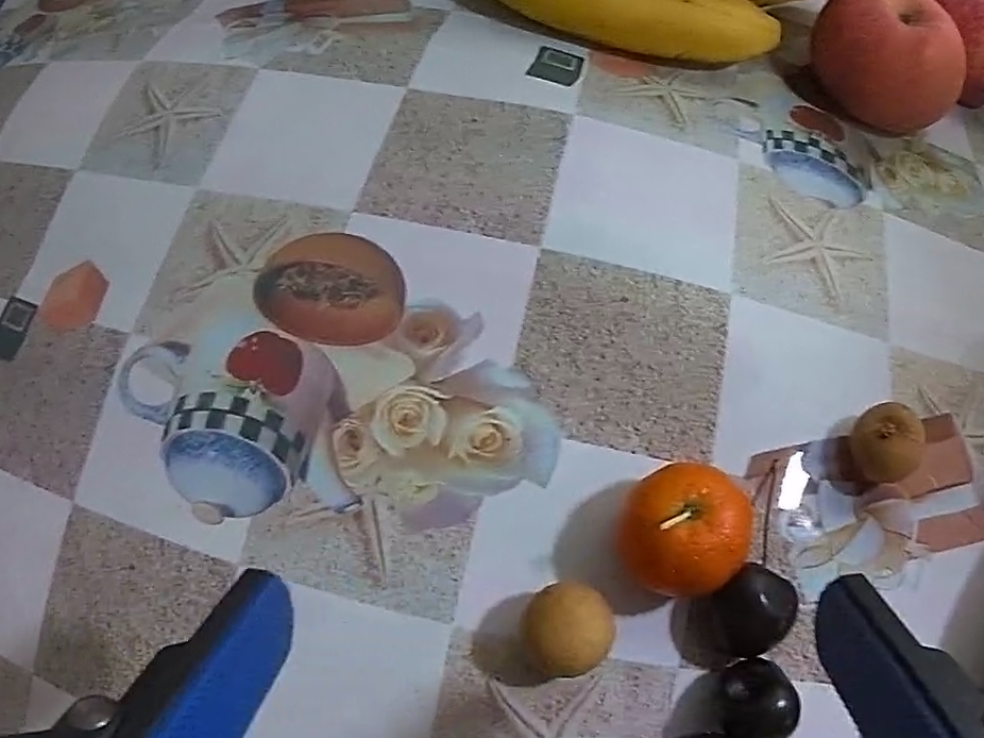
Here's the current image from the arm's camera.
(1) How wide does the tangerine at [686, 522] measure in cm? Round it. Return JSON.
Solution: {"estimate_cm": 4}
(2) Depth estimate for the small tan fruit at [887, 441], please. (in cm) Round it. Return JSON.
Solution: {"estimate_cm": 19}
